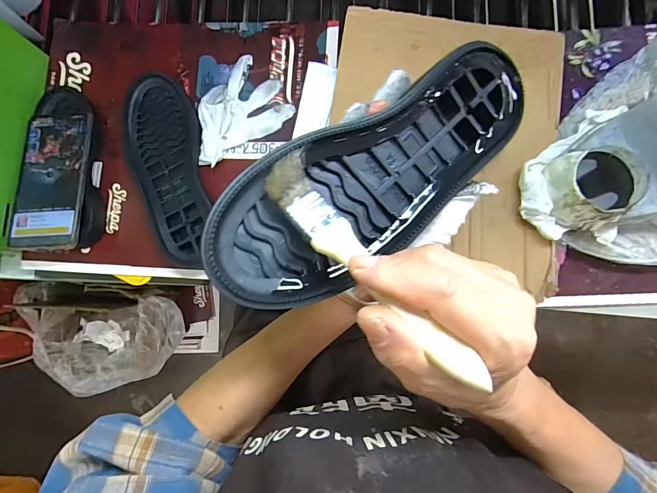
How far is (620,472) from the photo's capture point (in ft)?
0.845

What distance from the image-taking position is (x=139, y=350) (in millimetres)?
1005

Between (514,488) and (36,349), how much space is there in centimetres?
123.4

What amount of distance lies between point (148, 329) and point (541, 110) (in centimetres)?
103.5

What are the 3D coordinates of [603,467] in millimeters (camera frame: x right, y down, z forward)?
(192, 154, 256)

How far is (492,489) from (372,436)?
0.228ft

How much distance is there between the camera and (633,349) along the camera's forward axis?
45.18 inches

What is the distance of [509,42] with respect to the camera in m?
0.444

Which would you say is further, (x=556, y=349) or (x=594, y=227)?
(x=556, y=349)

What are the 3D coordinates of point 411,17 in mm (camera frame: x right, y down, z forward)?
(102, -283, 454)

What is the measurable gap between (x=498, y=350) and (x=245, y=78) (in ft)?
1.453

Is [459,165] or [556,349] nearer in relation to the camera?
[459,165]

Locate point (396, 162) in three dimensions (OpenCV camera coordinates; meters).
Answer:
(0.045, -0.055, 0.240)

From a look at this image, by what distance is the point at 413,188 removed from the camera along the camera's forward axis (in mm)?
243

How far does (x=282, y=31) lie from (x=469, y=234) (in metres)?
0.349

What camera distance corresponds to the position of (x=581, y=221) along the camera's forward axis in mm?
372

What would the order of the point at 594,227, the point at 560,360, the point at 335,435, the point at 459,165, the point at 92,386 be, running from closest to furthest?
the point at 335,435
the point at 459,165
the point at 594,227
the point at 92,386
the point at 560,360

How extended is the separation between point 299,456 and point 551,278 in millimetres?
323

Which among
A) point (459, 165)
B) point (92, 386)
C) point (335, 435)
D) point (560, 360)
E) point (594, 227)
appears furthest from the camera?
point (560, 360)

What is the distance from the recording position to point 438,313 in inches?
6.21

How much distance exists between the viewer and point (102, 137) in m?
0.478

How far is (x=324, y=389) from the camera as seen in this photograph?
14.57 inches

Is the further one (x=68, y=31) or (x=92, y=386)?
(x=92, y=386)
